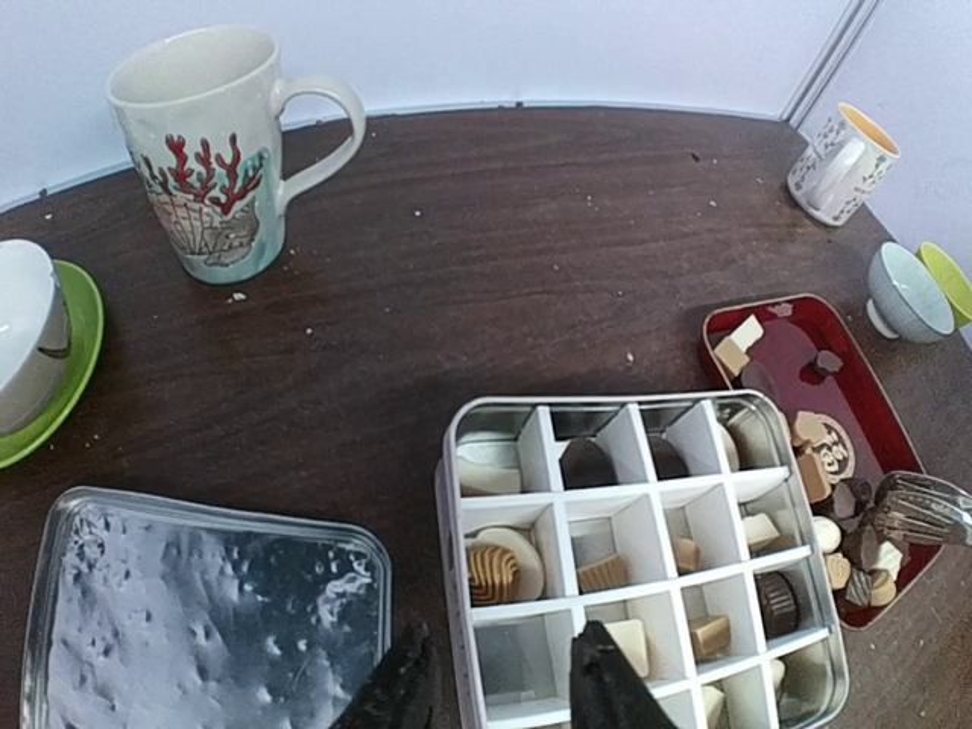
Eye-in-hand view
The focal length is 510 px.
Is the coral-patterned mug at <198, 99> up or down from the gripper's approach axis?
up
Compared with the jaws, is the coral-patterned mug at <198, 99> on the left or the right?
left
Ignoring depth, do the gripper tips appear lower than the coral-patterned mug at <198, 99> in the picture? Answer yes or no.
Yes
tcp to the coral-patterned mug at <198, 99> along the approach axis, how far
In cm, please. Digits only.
14.5
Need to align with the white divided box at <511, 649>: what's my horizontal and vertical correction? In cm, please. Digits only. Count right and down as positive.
[+0.3, +12.1]
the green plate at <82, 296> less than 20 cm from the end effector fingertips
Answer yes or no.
No
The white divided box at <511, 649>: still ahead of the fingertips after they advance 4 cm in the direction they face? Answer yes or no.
Yes
